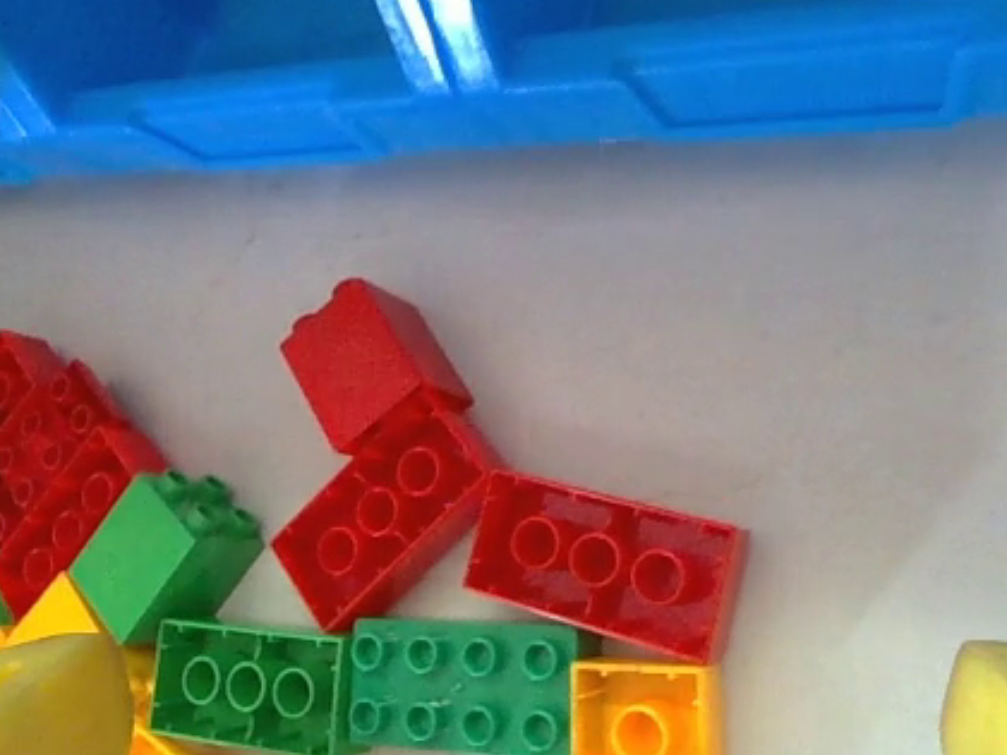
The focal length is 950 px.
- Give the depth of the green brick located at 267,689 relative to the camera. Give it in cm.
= 25.4
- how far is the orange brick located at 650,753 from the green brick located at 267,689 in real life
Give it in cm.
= 10.6
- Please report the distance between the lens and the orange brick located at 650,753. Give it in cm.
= 21.4
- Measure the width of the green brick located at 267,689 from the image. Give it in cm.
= 3.1
